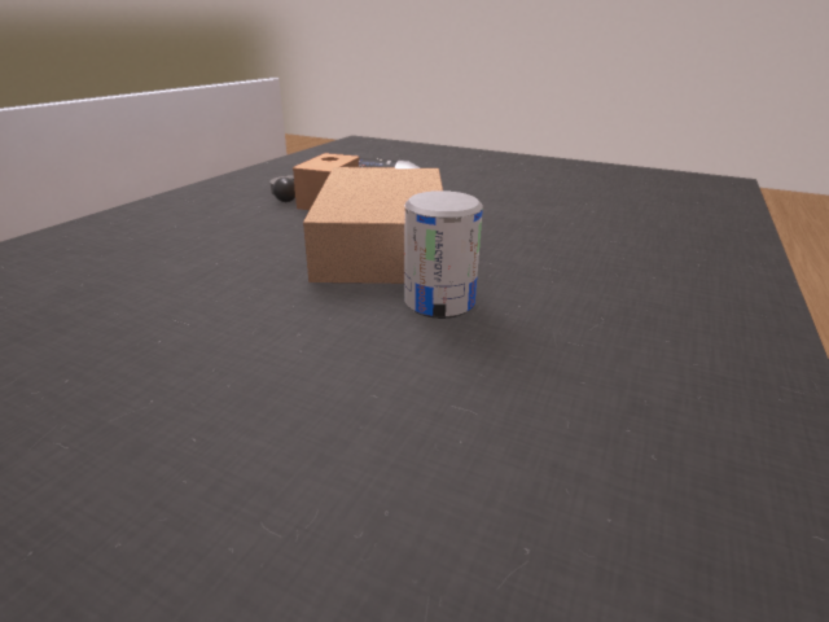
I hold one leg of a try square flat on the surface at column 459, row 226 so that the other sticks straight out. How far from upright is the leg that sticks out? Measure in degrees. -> around 90°
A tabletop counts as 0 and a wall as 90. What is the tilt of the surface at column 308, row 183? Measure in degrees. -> around 90°
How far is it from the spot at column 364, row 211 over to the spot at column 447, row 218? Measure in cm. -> around 15.0 centimeters
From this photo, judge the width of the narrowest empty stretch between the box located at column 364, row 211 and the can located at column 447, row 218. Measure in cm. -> around 0.8 centimeters
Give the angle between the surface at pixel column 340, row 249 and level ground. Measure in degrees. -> around 90°
